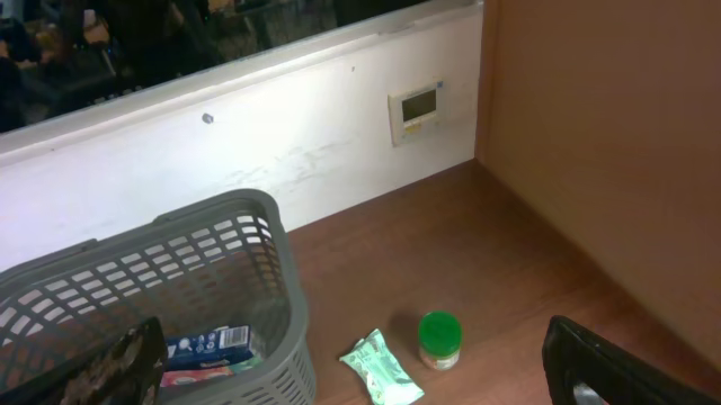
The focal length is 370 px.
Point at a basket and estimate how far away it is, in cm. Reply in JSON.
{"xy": [86, 291], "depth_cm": 55.8}
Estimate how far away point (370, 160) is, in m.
0.82
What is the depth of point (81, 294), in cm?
55.7
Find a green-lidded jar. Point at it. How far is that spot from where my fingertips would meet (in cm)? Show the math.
Where the fingertips would meet: at (356, 335), depth ≈ 9.5 cm
Green-lidded jar: at (439, 330), depth ≈ 55.7 cm
Ahead = object depth - fingertip depth = 55.7 - 9.5 = 46.2 cm
Right of the fingertips ≈ 12.7 cm
Down from the fingertips ≈ 16.2 cm
Total distance = √(ahead² + right² + down²) = √(46.2² + 12.7² + 16.2²) = 50.6 cm
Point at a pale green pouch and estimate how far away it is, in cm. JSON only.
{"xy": [397, 388], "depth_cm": 56.4}
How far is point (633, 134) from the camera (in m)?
0.54
